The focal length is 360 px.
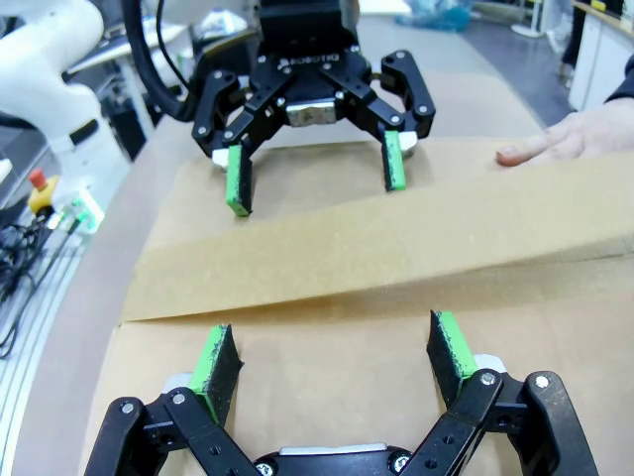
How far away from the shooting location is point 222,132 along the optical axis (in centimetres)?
21.1

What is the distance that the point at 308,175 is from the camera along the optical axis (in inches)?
9.17

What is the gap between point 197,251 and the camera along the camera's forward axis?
0.633 feet

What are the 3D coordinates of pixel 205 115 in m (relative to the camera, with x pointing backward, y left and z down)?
(-0.210, 0.071, -0.082)

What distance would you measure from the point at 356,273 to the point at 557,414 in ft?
0.35

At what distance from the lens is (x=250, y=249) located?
0.18 metres

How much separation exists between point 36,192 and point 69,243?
209mm

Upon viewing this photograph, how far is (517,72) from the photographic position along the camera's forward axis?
8.129 feet

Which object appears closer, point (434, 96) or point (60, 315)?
point (60, 315)

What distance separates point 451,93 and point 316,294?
0.50m

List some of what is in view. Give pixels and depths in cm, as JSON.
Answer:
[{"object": "cardboard", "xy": [328, 328], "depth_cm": 15.3}]

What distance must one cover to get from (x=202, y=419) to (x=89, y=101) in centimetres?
56.7

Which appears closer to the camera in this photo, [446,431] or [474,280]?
[446,431]

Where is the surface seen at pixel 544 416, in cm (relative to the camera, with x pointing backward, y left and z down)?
(-7.1, -5.7, 4.3)

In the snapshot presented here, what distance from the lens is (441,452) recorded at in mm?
67

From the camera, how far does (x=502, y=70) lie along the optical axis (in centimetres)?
249.4

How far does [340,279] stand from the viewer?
6.40 inches

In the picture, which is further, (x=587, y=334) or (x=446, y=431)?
(x=587, y=334)
